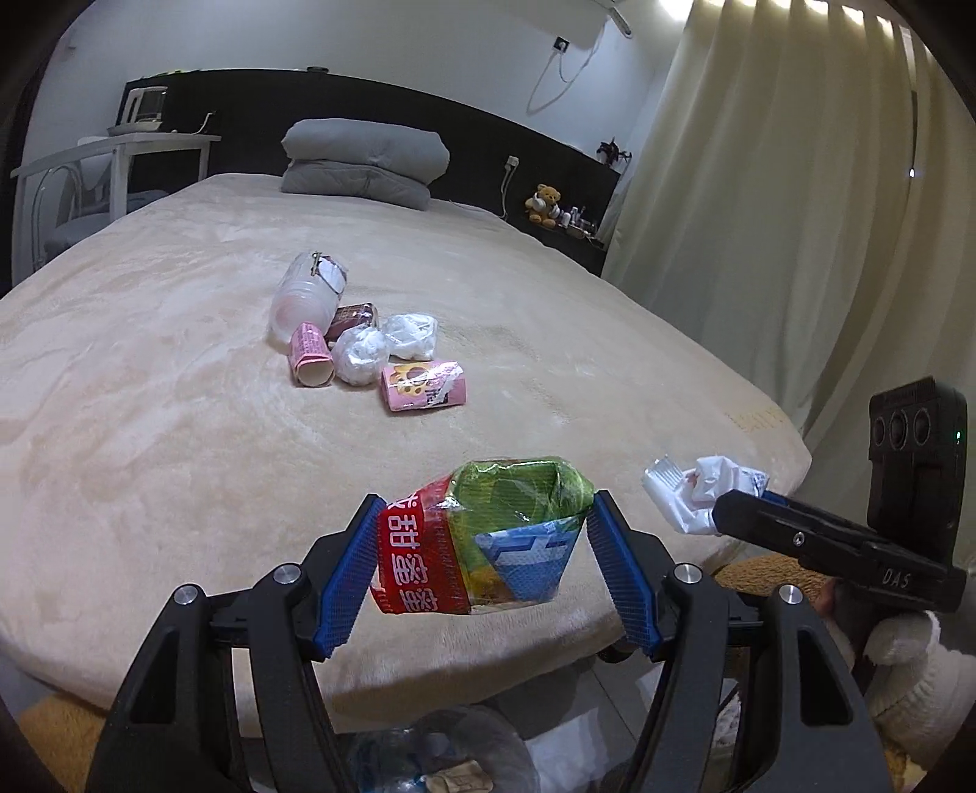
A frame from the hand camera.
1. Would a camera move just long enough to touch the pink snack packet at pixel <415, 383> be too short to touch the teddy bear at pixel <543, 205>?
yes
2. If the robot collected items in top-down order as shown in the photo, which of the teddy bear or the pink snack packet at pixel <415, 383> would be collected later?
the pink snack packet
